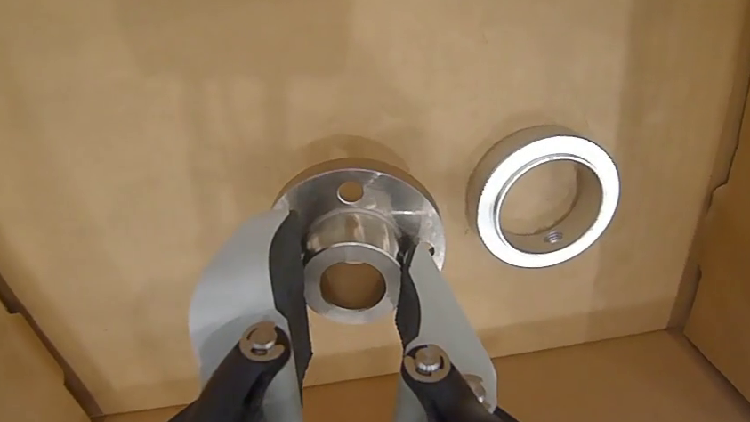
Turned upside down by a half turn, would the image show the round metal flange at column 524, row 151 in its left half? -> yes
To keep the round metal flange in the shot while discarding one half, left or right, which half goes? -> left
